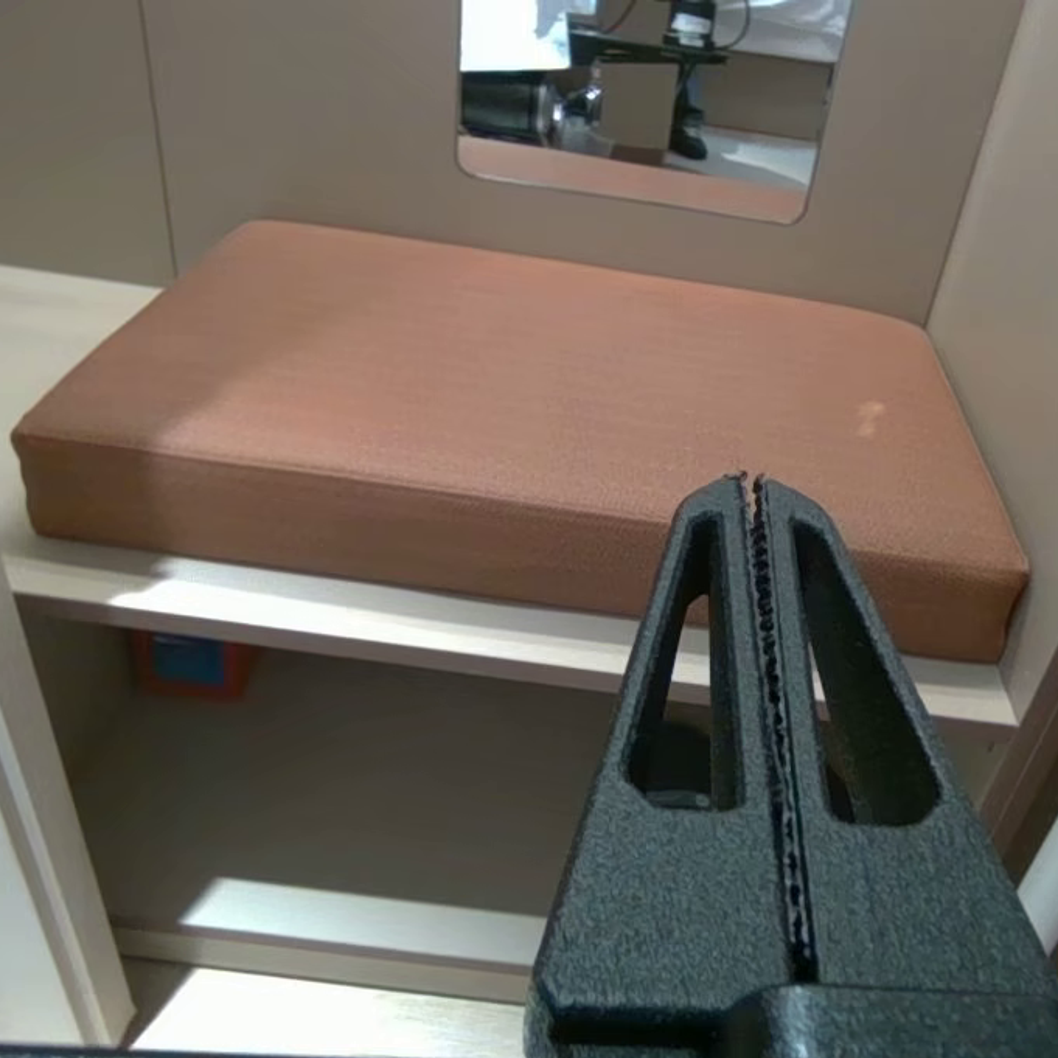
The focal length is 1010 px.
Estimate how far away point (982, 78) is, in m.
0.897
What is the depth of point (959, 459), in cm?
78.2
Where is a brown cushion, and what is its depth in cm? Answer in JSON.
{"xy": [522, 375], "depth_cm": 78.2}
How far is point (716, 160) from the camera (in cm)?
96.1
